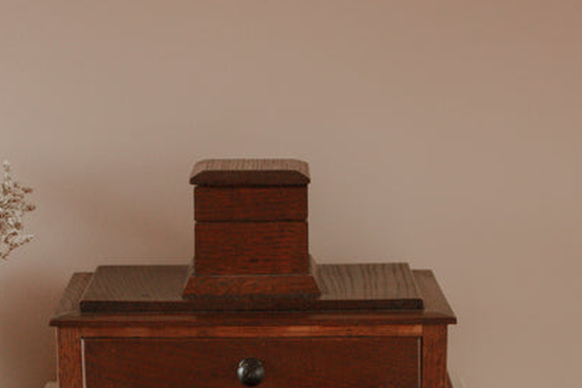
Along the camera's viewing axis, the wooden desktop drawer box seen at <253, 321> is 129 centimeters out.
